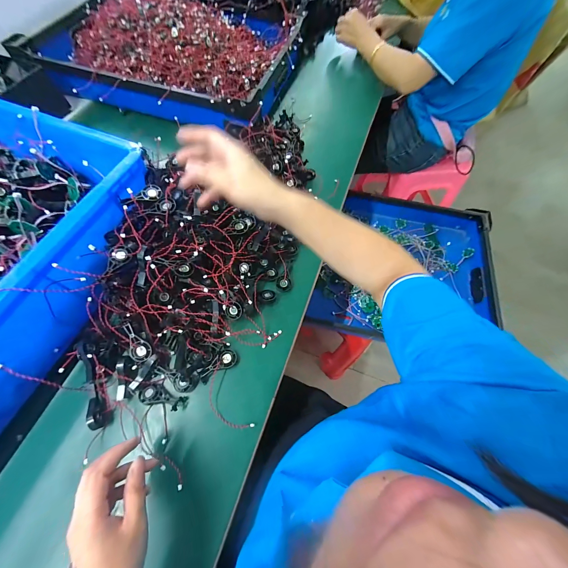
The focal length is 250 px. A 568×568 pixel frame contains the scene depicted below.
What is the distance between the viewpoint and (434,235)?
2.585 ft

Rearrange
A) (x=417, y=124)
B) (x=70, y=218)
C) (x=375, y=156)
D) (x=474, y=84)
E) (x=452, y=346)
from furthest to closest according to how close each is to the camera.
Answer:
(x=375, y=156) > (x=417, y=124) > (x=474, y=84) > (x=70, y=218) > (x=452, y=346)

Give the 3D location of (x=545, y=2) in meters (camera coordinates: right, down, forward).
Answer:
(0.576, -0.618, 0.546)

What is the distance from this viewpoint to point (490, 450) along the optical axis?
15.7 centimetres

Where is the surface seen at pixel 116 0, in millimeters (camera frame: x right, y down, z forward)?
(-421, -713, 625)

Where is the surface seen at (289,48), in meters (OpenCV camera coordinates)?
(0.015, -0.601, 0.633)

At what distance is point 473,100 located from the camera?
0.71 m

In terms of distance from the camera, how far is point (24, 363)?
1.126 feet

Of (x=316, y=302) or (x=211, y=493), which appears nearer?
(x=211, y=493)

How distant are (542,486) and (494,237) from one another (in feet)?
8.60

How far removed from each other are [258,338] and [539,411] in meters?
0.32

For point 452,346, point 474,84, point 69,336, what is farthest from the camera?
point 474,84

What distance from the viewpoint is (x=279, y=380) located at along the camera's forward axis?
15.45 inches

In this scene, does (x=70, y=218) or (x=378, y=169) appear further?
(x=378, y=169)

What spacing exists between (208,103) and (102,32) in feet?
1.16

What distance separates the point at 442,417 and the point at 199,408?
0.32m

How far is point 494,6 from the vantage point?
0.54 metres

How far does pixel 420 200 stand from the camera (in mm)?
1358

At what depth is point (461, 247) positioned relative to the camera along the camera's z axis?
2.541 ft

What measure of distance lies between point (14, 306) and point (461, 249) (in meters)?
1.01

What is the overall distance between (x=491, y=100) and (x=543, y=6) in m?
0.18

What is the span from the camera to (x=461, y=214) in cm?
77.8

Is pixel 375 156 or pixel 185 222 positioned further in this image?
pixel 375 156
